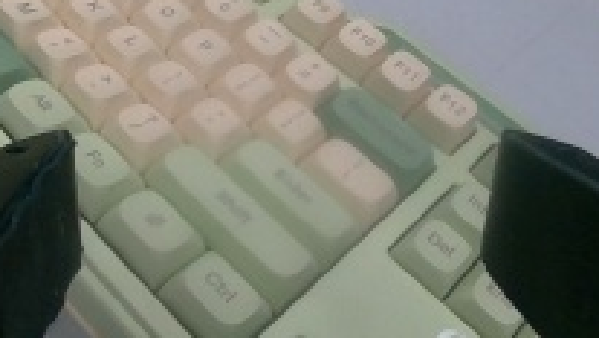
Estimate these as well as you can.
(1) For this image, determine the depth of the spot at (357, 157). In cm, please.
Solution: Roughly 18.6 cm from the viewpoint.
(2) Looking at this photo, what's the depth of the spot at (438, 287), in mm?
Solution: It's roughly 173 mm from the lens.
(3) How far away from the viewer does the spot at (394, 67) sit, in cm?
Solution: I'd estimate 21.1 cm.
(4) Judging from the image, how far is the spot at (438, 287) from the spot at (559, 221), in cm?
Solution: Estimated: 8.9 cm.
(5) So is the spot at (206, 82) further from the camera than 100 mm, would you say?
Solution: Yes.
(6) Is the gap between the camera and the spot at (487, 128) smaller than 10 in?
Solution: Yes.
